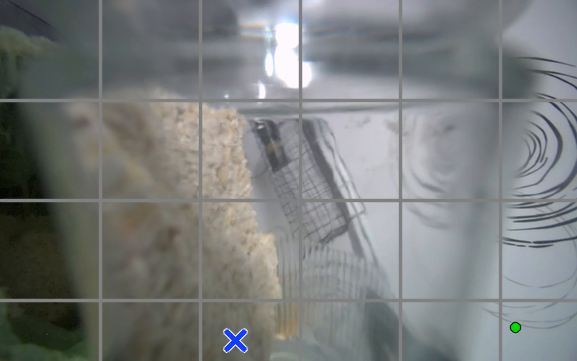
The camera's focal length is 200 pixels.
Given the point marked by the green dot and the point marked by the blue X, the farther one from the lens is the point marked by the green dot.
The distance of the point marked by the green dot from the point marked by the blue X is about forty-five centimetres.
